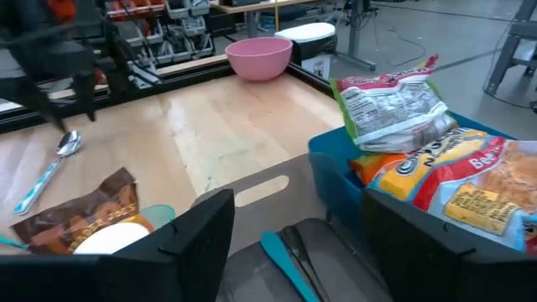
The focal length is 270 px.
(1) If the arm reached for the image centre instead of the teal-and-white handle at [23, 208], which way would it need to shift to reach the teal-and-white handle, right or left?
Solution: left
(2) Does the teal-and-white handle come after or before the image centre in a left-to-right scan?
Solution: before
